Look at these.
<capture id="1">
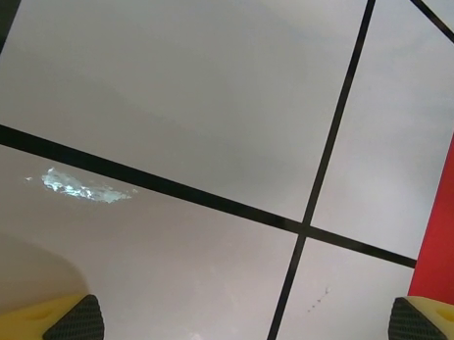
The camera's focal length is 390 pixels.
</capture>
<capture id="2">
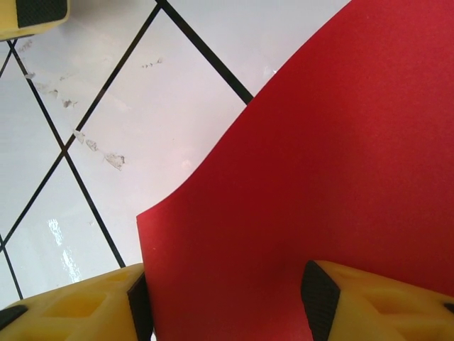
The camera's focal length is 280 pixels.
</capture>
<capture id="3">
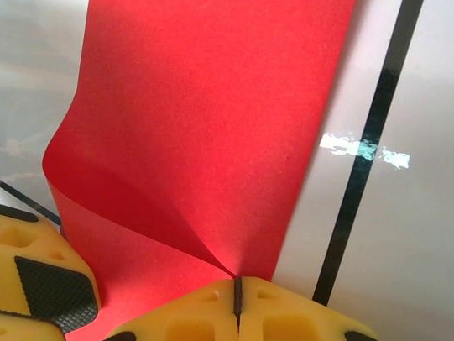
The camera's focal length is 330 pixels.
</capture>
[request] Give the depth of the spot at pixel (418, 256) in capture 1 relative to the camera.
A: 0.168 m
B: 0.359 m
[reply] A
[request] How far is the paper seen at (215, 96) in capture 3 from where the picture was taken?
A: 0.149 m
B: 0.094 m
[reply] B
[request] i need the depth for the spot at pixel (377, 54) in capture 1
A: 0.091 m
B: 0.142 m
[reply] B
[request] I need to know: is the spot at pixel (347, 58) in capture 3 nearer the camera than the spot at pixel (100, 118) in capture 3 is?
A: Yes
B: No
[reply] A
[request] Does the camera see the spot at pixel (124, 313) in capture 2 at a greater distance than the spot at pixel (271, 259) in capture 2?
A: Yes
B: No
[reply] B
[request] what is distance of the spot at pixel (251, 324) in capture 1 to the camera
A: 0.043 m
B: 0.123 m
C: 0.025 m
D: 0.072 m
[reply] B
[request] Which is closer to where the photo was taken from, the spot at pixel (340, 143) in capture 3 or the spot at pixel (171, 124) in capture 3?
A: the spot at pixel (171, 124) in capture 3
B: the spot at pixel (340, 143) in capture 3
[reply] B
